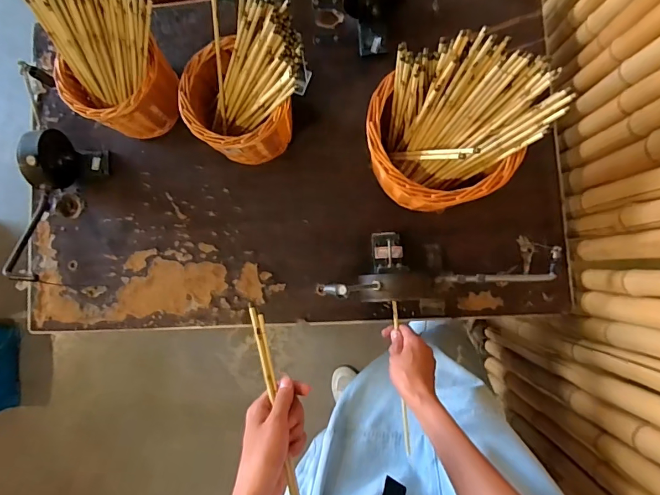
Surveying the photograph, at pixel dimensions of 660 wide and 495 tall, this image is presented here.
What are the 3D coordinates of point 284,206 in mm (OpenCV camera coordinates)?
(-87, -77, 802)

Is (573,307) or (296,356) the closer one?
(573,307)

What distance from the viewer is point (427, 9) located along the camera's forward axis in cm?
81.1

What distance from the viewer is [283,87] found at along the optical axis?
0.618 metres

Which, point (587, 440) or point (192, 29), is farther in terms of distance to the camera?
point (192, 29)

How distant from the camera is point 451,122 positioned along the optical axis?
0.616 metres

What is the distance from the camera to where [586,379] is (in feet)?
2.495

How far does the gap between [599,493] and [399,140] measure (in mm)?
632

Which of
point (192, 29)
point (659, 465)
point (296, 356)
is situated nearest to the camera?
point (659, 465)

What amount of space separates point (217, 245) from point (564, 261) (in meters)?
0.615

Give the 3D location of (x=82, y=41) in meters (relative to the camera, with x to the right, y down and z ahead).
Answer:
(-0.385, -0.319, 0.638)

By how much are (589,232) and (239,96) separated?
2.032ft

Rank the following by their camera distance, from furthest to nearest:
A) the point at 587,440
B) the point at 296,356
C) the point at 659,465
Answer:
the point at 296,356
the point at 587,440
the point at 659,465

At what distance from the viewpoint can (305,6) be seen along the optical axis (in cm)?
82.6

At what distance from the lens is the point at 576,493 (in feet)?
2.558

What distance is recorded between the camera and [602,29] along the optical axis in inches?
29.20

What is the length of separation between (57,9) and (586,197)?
89.1 cm

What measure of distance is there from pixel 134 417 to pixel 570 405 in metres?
1.592

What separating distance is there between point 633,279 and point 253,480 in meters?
0.569

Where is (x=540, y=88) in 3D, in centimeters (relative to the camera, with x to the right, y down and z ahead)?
(25.7, -19.6, 55.3)

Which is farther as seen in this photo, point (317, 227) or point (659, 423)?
point (317, 227)

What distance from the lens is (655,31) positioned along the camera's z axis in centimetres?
61.5

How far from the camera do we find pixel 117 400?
169.9 centimetres
